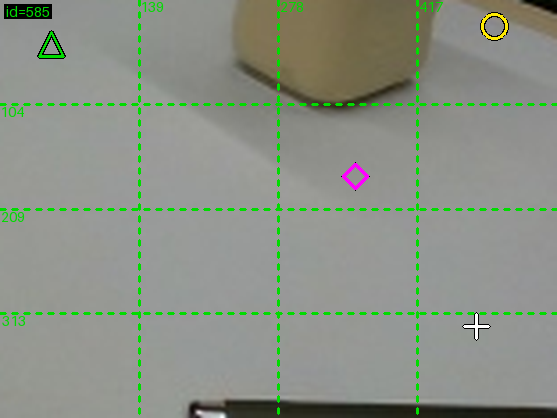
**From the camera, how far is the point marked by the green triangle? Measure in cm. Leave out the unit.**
42.0

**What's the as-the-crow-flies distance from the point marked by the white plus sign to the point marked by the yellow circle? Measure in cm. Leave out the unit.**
28.6

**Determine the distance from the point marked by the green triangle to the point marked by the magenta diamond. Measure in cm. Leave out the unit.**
19.3

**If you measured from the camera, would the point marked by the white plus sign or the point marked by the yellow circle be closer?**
point marked by the white plus sign

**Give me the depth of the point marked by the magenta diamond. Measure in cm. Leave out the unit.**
33.6

